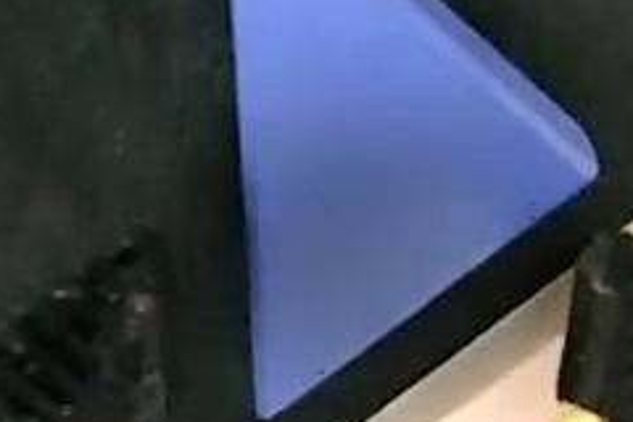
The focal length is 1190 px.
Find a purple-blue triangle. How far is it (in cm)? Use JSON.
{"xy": [362, 125], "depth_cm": 11.5}
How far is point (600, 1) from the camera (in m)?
0.12
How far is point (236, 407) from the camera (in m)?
0.14
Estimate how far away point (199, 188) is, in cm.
12.6
